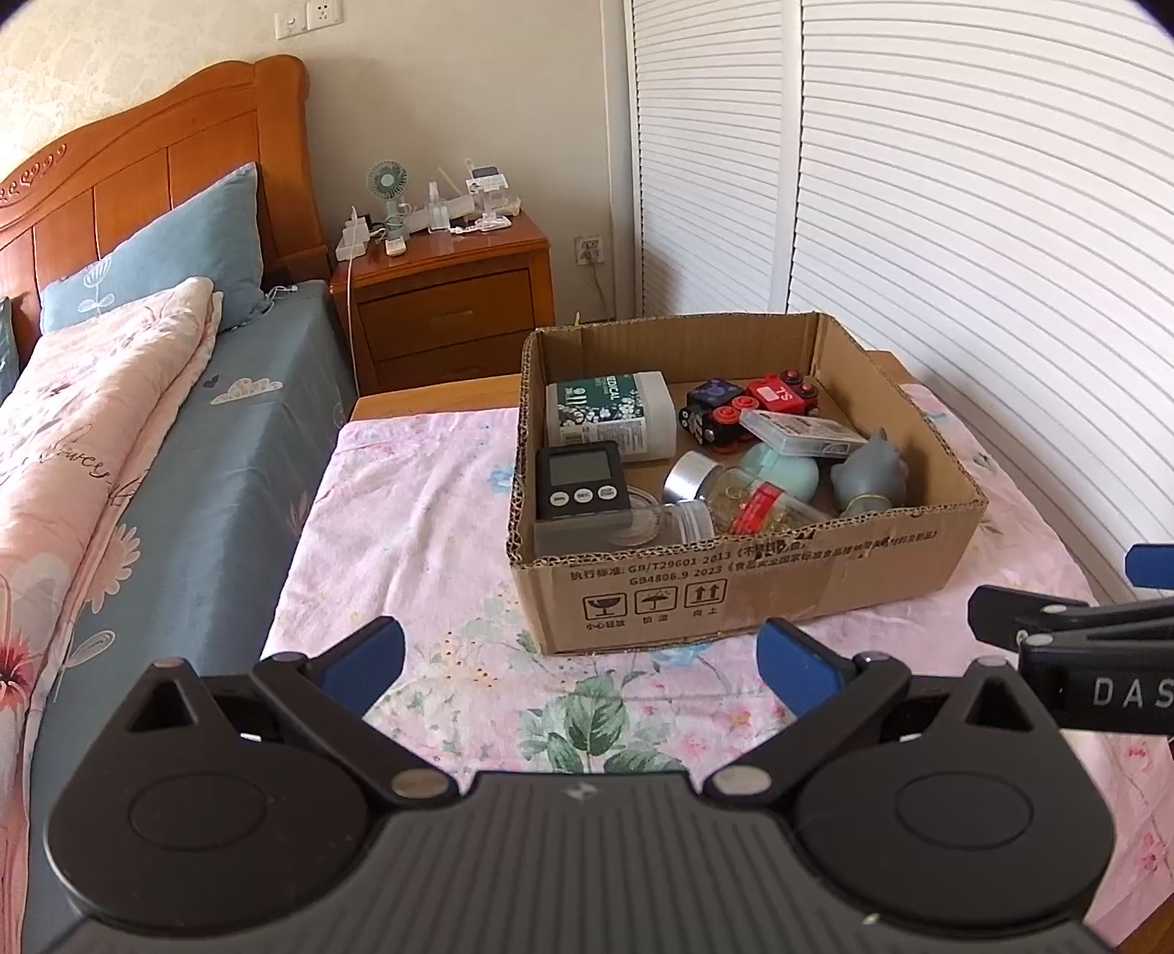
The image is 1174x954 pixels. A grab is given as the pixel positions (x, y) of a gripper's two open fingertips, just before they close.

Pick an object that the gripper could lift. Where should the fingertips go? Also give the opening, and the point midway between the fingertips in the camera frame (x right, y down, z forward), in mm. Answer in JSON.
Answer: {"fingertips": [[508, 457], [554, 452]], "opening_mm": 29, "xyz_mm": [-30, -24, 341]}

